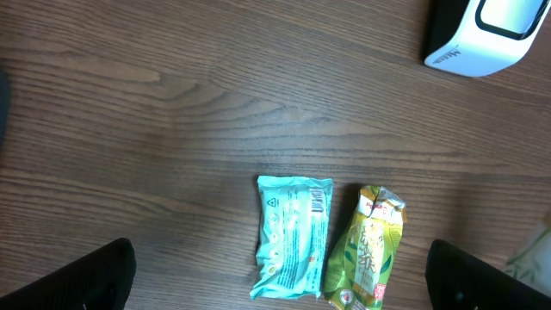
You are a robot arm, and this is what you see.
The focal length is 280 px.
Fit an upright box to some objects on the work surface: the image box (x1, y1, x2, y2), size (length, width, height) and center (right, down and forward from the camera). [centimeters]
light blue plastic packet: [250, 176, 333, 300], [12.2, 7.9, 3.6], [1.9, 8.5, 29.5] cm

